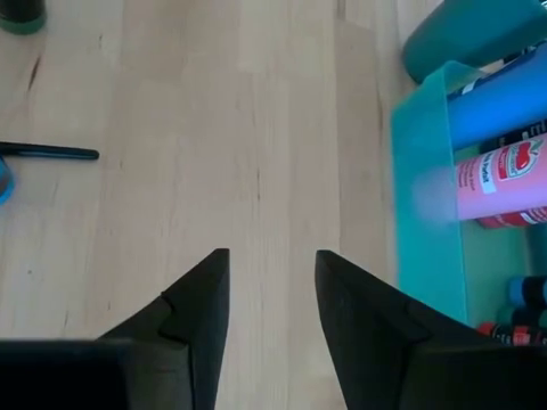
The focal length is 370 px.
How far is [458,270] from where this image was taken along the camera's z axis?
0.27 metres

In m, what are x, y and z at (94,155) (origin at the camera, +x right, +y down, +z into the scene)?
(-0.119, -0.033, 0.235)

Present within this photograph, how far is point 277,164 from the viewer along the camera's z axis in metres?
0.30

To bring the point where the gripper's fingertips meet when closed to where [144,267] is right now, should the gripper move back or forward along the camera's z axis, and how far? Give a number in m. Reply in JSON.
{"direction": "forward", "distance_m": 0.129}

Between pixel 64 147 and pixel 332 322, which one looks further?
pixel 64 147

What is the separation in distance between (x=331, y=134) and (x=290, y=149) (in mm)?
45

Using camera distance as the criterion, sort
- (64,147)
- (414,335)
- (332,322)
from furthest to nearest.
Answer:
(64,147)
(332,322)
(414,335)

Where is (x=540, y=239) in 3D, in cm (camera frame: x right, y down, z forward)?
(27.6, 3.6, 40.6)

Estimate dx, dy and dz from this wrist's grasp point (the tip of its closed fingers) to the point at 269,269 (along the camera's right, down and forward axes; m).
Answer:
(-0.005, 0.030, 0.168)

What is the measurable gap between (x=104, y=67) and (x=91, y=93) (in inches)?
0.89

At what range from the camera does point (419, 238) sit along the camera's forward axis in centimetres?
31.2

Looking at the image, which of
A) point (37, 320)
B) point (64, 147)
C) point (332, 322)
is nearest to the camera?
point (332, 322)

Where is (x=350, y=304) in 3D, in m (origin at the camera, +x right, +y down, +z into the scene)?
(0.017, 0.022, 0.082)

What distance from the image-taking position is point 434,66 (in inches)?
14.11

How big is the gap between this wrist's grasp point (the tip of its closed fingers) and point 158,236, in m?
0.16

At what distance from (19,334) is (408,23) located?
0.45m

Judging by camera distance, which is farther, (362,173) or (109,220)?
(362,173)

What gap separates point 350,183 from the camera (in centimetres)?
32.8

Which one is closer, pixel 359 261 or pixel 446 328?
pixel 446 328

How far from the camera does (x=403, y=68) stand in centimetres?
38.7

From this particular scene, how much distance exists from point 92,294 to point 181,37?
202 millimetres

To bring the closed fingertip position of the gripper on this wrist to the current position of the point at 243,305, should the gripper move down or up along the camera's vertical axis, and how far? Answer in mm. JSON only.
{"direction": "down", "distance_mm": 54}

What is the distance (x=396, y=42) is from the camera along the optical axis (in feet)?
1.28

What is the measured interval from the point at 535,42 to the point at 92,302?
38.0cm

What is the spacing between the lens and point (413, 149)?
12.99 inches

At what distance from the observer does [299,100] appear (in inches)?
12.64

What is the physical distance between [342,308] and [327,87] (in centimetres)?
28.4
